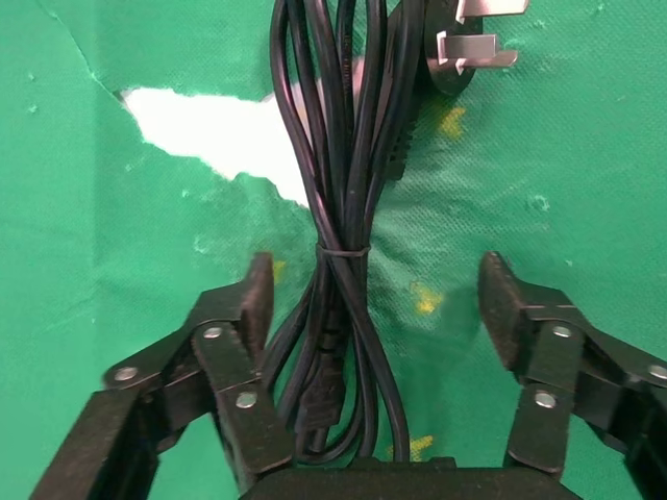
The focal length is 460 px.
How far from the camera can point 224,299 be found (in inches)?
5.18

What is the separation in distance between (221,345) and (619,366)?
0.094 metres

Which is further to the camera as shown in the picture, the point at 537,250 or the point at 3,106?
the point at 3,106

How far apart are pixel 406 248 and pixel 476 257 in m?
0.025

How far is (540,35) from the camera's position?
148 millimetres

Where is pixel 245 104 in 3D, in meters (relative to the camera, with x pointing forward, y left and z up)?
(0.176, 0.034, 0.056)

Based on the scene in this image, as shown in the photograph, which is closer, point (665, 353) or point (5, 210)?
point (665, 353)

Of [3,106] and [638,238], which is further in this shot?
[3,106]

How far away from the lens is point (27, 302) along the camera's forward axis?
0.699 feet

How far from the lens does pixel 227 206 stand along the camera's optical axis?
0.183 metres

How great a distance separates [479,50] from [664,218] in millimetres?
84

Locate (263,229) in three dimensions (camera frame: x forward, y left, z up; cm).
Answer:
(18.1, 2.8, 0.8)

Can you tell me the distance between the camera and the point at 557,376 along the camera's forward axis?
0.097 meters

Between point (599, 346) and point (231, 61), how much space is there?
15.7 centimetres

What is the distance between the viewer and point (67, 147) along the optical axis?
7.75 inches

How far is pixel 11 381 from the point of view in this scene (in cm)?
22.2

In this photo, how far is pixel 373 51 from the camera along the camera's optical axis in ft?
0.447

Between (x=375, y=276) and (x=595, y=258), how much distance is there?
0.078m

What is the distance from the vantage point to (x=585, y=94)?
0.484 feet

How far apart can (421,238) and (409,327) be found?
0.114 ft

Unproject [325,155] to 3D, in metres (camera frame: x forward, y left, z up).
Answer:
(0.148, 0.002, 0.031)
